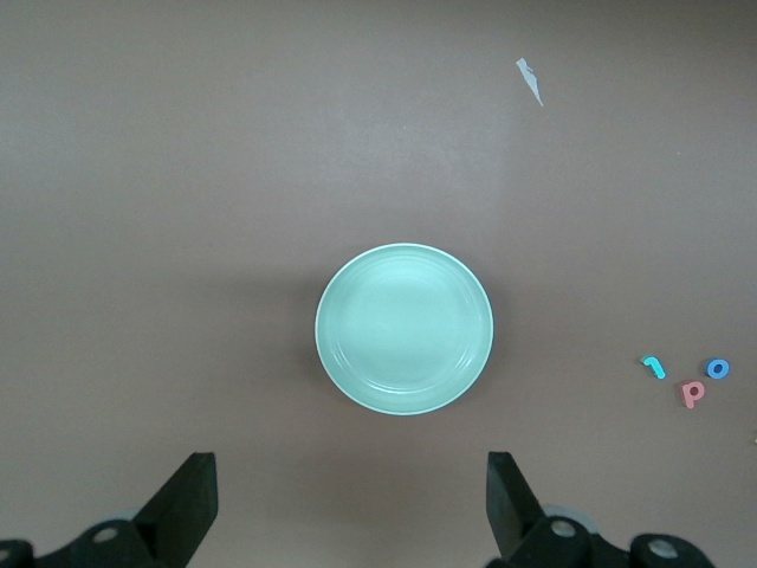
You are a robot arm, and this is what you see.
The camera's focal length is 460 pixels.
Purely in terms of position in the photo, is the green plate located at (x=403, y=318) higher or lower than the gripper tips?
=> higher
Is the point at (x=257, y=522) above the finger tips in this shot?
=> no
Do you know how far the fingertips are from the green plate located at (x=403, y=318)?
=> 14.4 in
